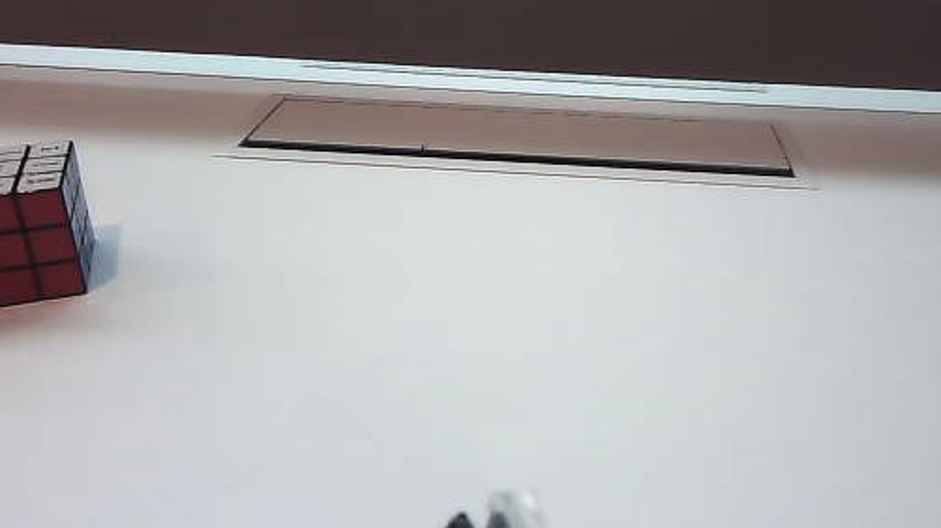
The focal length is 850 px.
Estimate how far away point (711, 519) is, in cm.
30.3
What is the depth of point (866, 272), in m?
0.460
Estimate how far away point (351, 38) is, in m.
0.659
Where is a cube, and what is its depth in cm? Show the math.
Location: (23, 229)
Edge pixels: (10, 147), (27, 301)
Size in the image = sqrt((27 - 10)^2 + (301 - 147)^2) = 155 px
True size ≈ 7.6 cm
Distance from the camera = focal length * true size / size in the image = 850 * 7.6 / 155 = 41.7 cm
